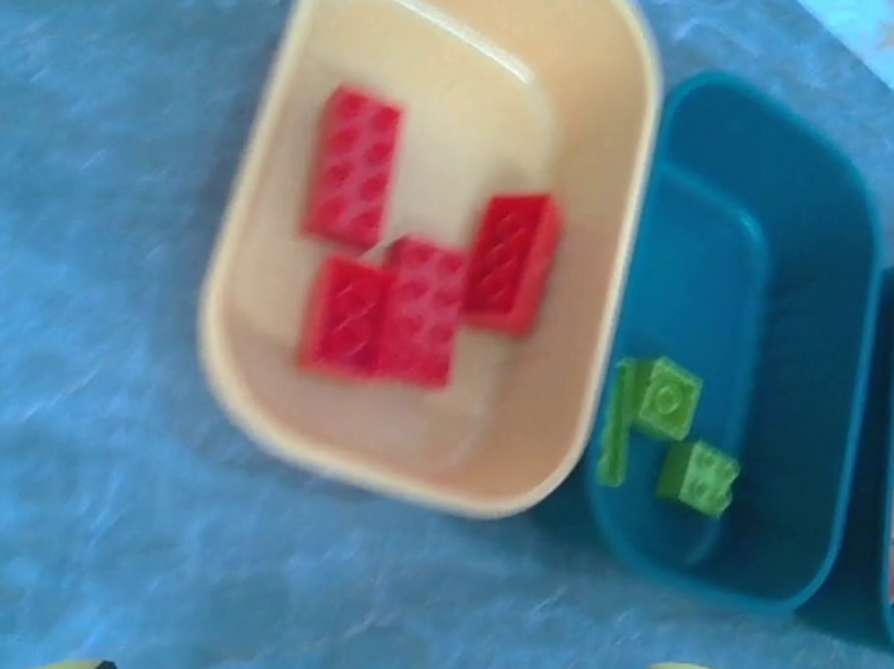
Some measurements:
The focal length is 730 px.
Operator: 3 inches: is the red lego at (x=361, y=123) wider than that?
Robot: no
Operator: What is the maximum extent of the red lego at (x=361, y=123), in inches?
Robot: roughly 2.5 inches
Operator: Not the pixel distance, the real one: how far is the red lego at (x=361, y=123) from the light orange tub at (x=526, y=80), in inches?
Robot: roughly 4.3 inches
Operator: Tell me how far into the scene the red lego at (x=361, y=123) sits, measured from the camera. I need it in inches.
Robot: roughly 12.2 inches
